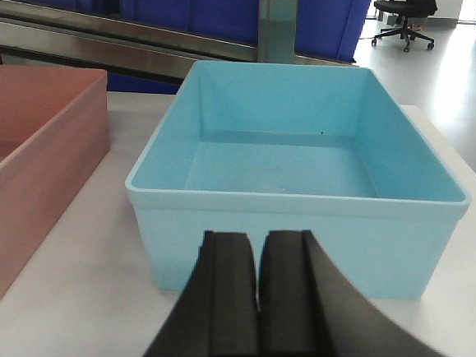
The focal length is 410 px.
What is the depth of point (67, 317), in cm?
31.1
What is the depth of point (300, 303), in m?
0.086
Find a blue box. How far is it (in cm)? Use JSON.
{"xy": [260, 149], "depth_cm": 54.4}
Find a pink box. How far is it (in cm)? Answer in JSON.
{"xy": [55, 133], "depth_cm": 37.3}
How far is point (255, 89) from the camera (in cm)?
55.6
